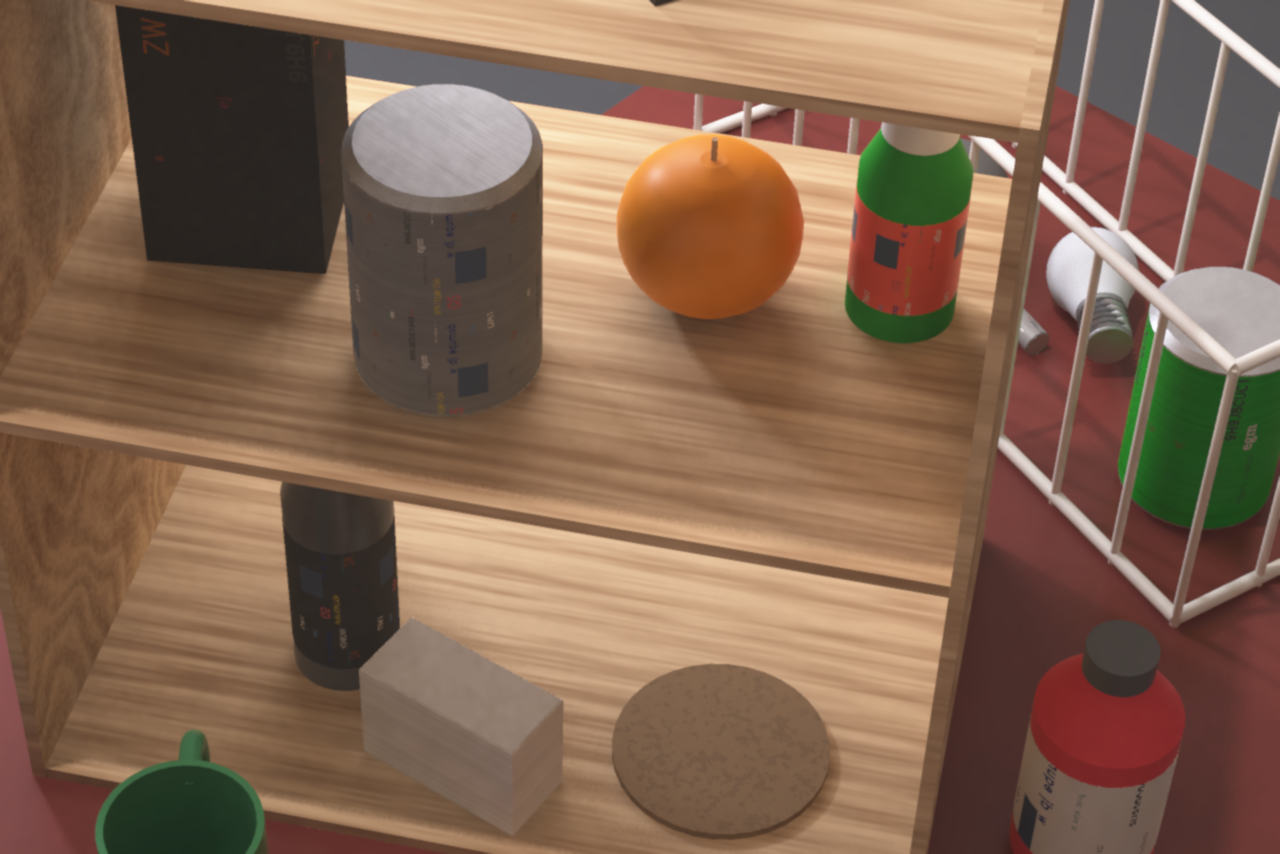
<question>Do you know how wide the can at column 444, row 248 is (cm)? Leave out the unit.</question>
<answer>7</answer>
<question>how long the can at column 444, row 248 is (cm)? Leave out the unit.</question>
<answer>13</answer>
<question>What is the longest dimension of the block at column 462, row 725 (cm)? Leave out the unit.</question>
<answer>10</answer>
